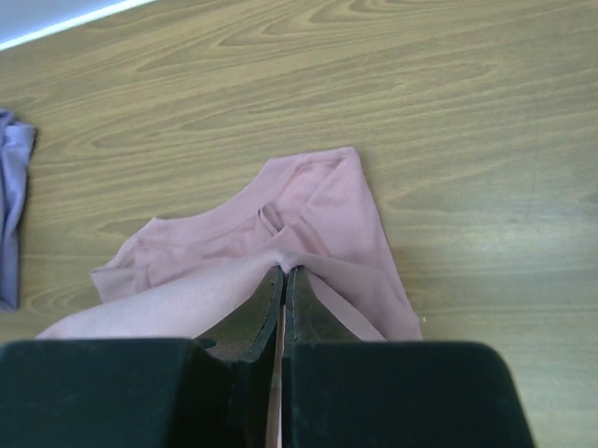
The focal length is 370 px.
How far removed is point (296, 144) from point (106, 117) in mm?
222

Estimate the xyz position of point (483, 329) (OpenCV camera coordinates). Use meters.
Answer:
(0.132, 0.075, 0.265)

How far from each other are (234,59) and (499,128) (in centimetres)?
23.8

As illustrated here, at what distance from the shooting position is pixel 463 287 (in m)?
0.271

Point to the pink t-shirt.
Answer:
(308, 224)

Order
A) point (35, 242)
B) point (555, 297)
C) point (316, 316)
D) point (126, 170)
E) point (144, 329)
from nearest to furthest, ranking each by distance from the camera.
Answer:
point (316, 316), point (144, 329), point (555, 297), point (126, 170), point (35, 242)

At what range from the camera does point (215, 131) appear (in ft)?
1.137

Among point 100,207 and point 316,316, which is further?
point 100,207

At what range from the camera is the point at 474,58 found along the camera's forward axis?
27.8cm

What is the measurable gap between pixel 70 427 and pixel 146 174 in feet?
1.224

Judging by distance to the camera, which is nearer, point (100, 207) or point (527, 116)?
point (527, 116)

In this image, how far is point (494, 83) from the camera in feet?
0.893

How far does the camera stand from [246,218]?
331mm

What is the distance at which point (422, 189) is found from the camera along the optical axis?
0.284 m

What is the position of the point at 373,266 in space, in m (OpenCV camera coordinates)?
(0.056, 0.031, 0.288)

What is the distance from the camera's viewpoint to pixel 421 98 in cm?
28.8

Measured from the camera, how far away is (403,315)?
0.908 ft

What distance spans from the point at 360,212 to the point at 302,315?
0.209m
